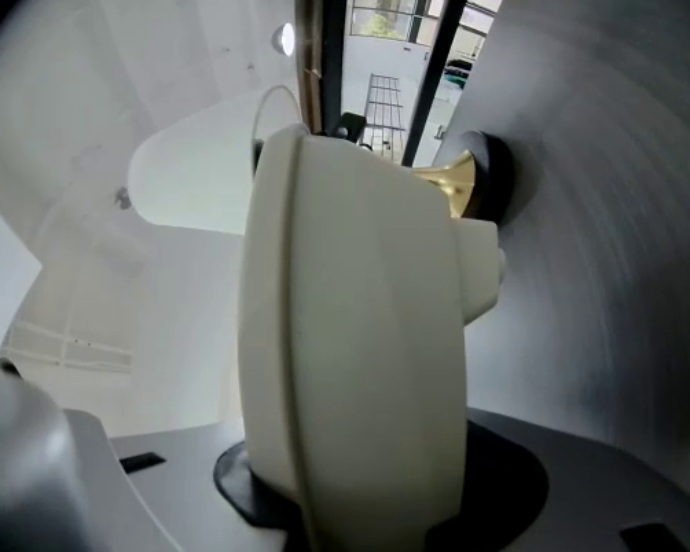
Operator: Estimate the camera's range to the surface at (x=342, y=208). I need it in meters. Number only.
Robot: 0.093
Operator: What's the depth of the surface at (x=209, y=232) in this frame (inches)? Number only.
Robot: 103.8
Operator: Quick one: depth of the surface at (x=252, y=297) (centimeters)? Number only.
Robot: 8.7
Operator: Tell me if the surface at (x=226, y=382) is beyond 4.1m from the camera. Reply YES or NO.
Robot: NO
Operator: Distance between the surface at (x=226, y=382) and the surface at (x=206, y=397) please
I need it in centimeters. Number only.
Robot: 28.5
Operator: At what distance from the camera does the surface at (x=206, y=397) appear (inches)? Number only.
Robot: 73.1
